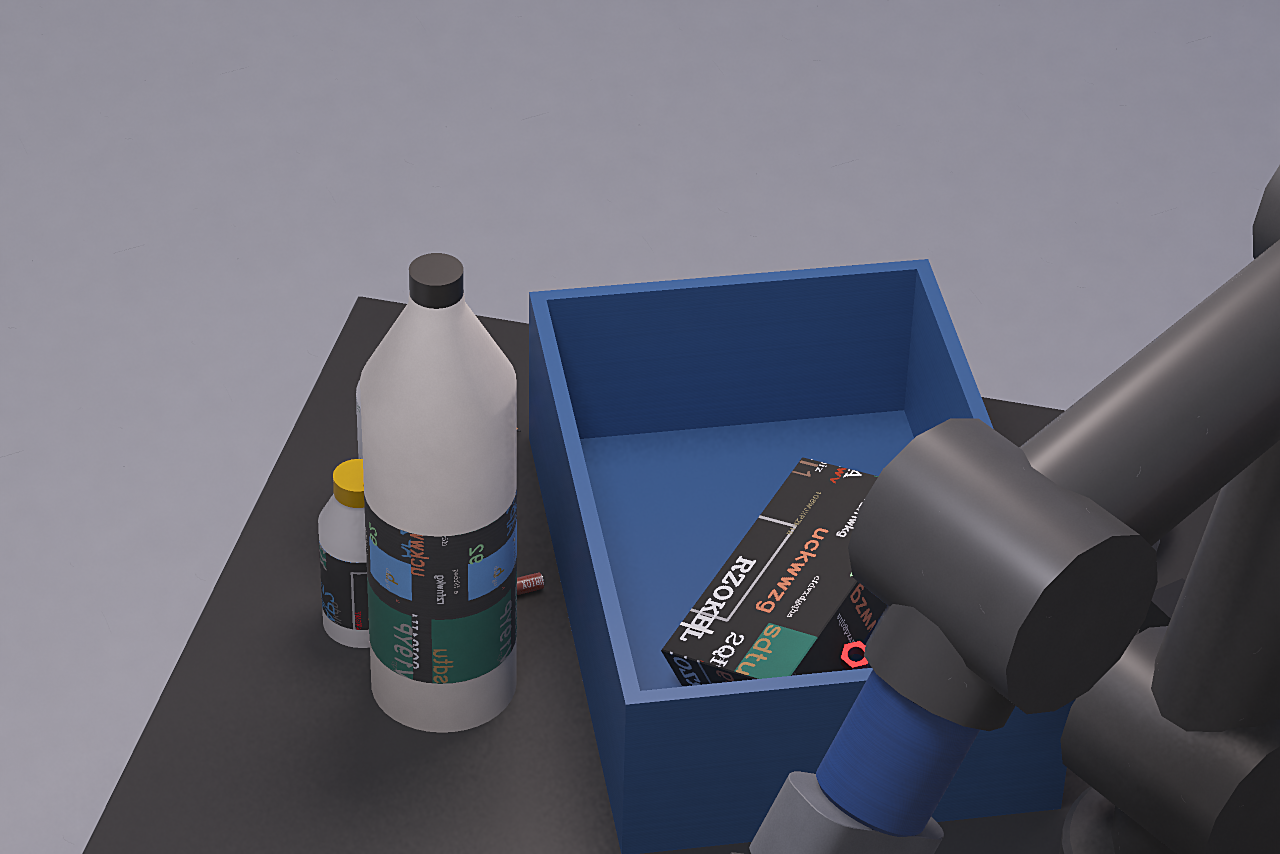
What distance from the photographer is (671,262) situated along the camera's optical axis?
3438mm

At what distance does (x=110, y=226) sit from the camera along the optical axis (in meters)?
3.464

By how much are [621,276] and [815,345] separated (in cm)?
117.6

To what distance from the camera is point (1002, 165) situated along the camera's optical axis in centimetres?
358.0

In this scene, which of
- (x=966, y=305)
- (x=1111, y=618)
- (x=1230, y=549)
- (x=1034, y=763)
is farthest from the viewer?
(x=966, y=305)

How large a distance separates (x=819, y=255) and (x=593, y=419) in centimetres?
122.0

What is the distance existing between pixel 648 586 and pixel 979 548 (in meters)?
0.573

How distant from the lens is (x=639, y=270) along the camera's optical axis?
3427 mm

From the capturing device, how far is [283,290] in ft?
11.117

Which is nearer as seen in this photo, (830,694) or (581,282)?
(830,694)

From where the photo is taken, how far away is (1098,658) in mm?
1653

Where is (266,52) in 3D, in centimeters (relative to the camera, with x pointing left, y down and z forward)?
(40.0, -40.2, 371.3)

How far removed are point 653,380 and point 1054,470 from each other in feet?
2.089

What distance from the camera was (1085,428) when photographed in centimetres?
165.8

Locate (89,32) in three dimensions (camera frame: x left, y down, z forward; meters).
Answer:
(0.594, -0.426, 3.736)

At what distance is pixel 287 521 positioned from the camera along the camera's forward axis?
7.235ft

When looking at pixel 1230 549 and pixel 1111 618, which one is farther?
pixel 1230 549
